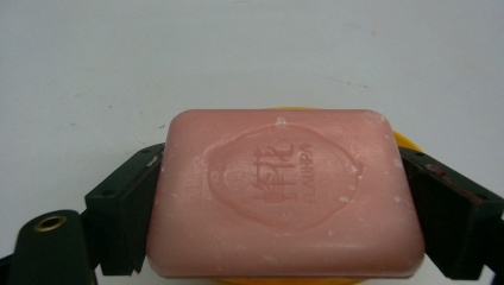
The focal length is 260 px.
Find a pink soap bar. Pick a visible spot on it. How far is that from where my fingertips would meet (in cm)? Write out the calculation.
Where the fingertips would meet: pixel (274, 159), depth ≈ 11.4 cm
Pink soap bar: pixel (284, 202), depth ≈ 7.0 cm
Forward = object depth - fingertip depth = 7.0 - 11.4 = -4.4 cm
Right of the fingertips ≈ -0.1 cm
Down from the fingertips ≈ 0.9 cm
Total distance = sqrt(forward^2 + right^2 + down^2) = sqrt((-4.4)^2 + (-0.1)^2 + 0.9^2) = 4.5 cm
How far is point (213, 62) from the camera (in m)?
0.21
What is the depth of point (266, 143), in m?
0.08
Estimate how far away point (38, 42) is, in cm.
21.8
